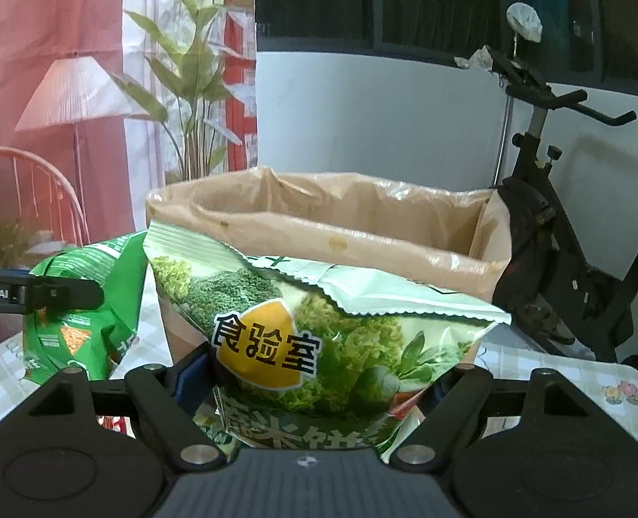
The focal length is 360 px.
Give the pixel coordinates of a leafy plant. (192, 95)
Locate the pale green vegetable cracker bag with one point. (310, 327)
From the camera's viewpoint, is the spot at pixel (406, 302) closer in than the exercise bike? yes
